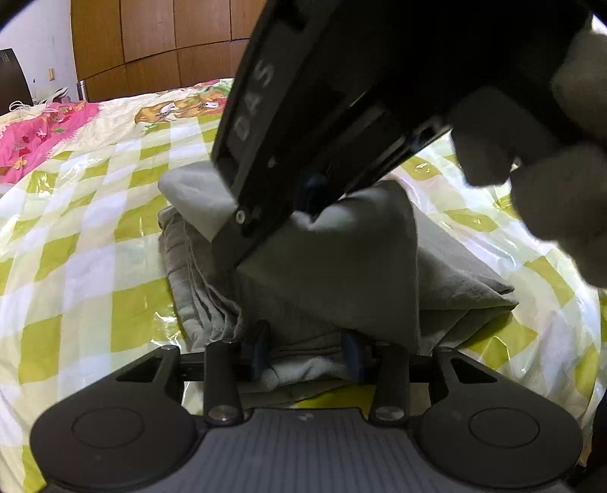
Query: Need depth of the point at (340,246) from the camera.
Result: 0.119 m
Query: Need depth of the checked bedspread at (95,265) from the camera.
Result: 0.205 m
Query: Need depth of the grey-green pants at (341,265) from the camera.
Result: 0.121 m
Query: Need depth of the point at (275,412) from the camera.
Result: 0.061 m
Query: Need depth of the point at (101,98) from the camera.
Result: 1.551 m
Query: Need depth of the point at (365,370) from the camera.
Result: 0.094 m
